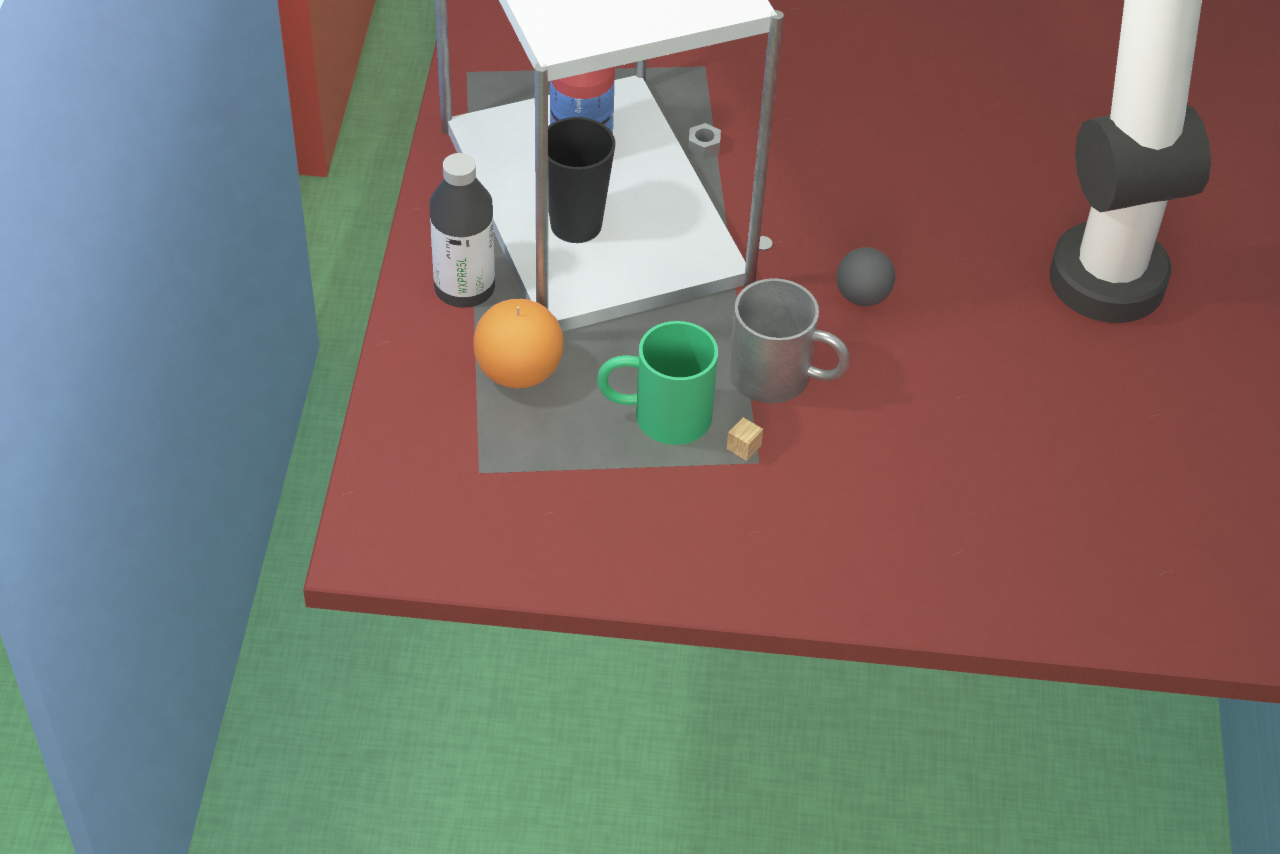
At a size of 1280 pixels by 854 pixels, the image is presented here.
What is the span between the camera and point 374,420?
1995mm

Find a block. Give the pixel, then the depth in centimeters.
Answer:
(744, 439), 196.0 centimeters

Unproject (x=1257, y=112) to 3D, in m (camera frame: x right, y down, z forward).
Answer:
(0.656, -0.334, 2.306)

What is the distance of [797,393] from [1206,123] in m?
0.598

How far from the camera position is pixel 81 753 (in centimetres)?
218.1

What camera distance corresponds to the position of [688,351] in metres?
1.988

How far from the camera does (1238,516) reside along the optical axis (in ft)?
6.415

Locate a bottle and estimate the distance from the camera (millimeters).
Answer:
(462,235), 2014 millimeters

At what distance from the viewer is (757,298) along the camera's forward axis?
2.017 meters

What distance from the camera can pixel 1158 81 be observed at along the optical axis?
192.3cm

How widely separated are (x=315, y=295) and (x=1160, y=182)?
164.2cm

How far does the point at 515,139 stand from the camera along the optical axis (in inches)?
87.29

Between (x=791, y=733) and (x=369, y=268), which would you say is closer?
(x=791, y=733)

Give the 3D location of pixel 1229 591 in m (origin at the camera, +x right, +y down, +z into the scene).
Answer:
(0.516, 0.144, 1.901)

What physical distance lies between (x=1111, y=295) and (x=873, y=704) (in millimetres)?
938

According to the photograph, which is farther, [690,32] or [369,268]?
[369,268]

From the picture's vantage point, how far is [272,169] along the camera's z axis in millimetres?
2803

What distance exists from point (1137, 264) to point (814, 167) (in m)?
0.352

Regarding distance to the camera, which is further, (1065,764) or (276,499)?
(276,499)
